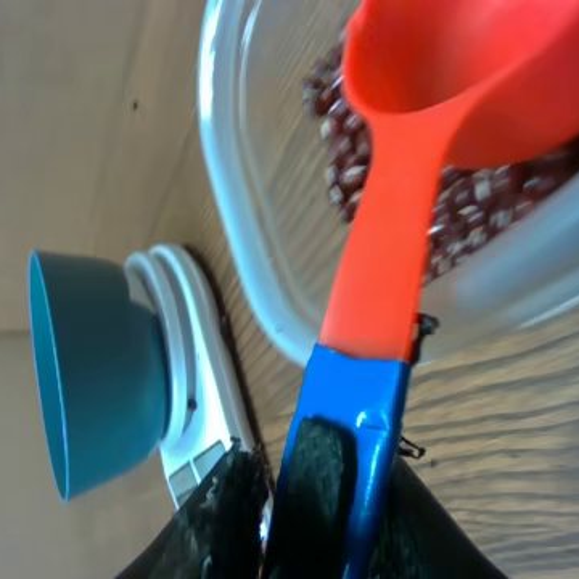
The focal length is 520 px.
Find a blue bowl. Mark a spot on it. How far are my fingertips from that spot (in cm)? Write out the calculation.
Where the fingertips would meet: pixel (322, 479), depth ≈ 9.5 cm
Blue bowl: pixel (97, 338), depth ≈ 29.7 cm
Ahead = object depth − fingertip depth = 29.7 − 9.5 = 20.2 cm
Right of the fingertips ≈ -12.9 cm
Down from the fingertips ≈ -0.5 cm
Straight-line distance = √(ahead² + right² + down²) = √(20.2² + (-12.9)² + (-0.5)²) = 24.0 cm
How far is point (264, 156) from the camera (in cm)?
28.8
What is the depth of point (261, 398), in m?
0.316
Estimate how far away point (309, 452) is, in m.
0.075
